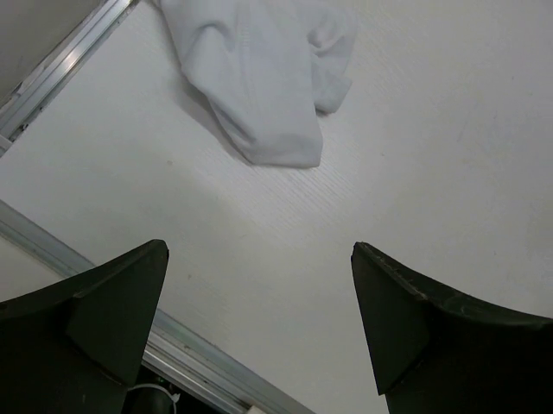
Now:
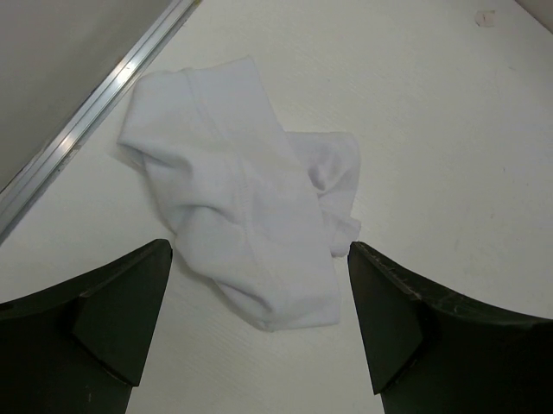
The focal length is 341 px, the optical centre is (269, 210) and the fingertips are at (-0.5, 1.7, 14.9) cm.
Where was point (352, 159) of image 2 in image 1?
[349, 28]
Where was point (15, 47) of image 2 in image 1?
out of view
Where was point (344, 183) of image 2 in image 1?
[339, 47]
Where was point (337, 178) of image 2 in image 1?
[333, 40]
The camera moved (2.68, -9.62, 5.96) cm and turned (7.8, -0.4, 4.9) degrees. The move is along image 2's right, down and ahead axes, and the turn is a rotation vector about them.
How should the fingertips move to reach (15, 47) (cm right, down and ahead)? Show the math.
In image 1: out of view, so can't triangulate
Estimated depth ≈ 25.2 cm
Right of the camera ≈ -19.1 cm
Down from the camera ≈ -12.2 cm
Offset = (right, down, depth) - fingertips = (-19.1, -12.2, 25.2) - (-0.5, 1.7, 14.9) = (-18.6, -13.9, 10.3) cm
Between the fingers? no
